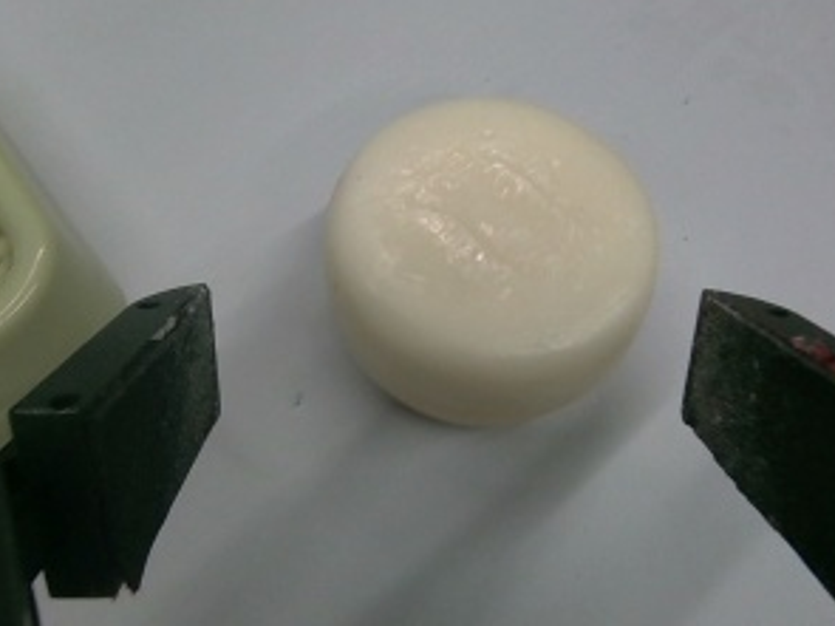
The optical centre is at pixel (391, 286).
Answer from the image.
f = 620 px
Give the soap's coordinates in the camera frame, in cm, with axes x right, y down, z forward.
[1.9, -0.6, 11.2]
